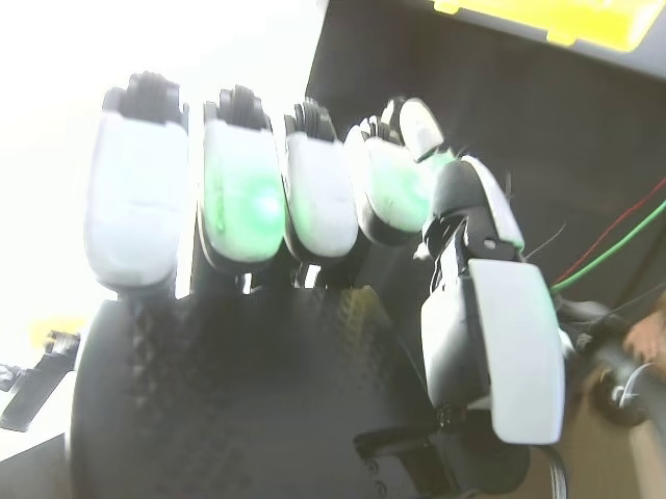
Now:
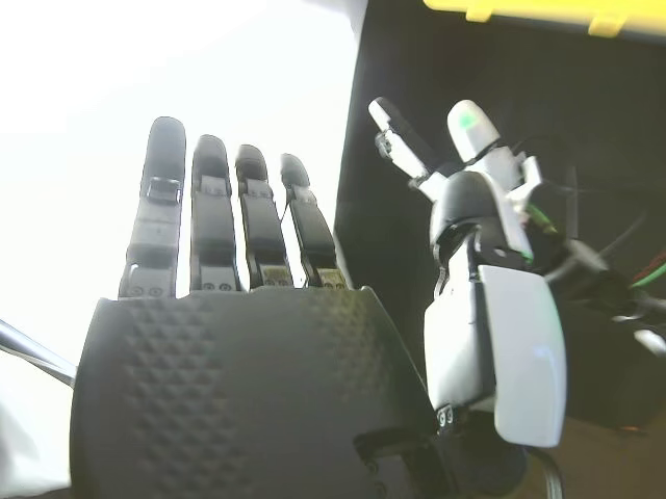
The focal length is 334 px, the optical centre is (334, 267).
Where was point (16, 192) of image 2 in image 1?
out of view
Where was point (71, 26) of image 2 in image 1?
out of view
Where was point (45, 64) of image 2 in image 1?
out of view
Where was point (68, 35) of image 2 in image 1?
out of view
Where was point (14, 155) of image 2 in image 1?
out of view
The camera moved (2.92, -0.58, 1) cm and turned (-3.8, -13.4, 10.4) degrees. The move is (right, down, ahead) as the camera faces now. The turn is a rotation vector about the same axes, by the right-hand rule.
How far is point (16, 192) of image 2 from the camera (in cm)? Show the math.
In image 1: out of view, so can't triangulate
Depth by eye ≈ 30.9 cm
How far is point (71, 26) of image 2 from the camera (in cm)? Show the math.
In image 1: out of view, so can't triangulate
Depth by eye ≈ 28.9 cm
